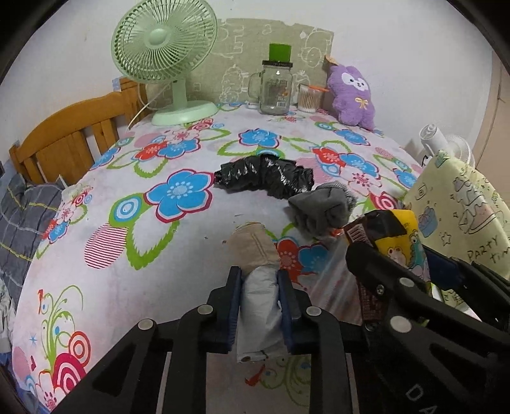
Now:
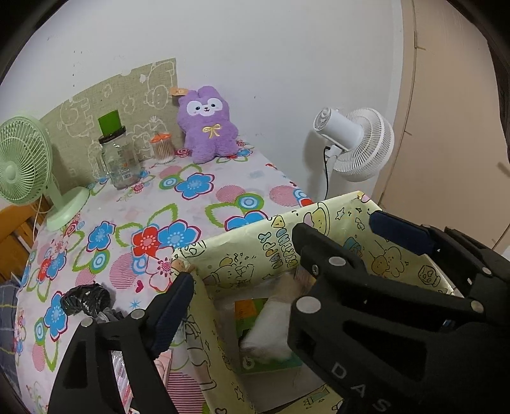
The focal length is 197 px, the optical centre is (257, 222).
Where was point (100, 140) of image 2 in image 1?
[265, 62]
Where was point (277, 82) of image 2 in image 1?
[400, 88]
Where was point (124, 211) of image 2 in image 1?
[285, 129]
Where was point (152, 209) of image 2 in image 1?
[320, 137]
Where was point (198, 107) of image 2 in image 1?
[351, 80]
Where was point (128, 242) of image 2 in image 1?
[308, 150]
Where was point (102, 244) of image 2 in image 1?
[267, 144]
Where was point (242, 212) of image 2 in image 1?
[400, 168]
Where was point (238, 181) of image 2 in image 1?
[386, 148]
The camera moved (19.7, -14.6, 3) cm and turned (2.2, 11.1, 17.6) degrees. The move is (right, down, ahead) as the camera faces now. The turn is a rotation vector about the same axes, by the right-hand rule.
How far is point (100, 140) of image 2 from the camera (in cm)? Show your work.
Match in image 1: (265, 62)
Lens distortion: too large to triangulate
Depth ≈ 30.1 cm
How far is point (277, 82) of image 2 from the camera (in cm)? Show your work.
Match in image 1: (400, 88)
Lens distortion: too large to triangulate
Depth ≈ 51.4 cm
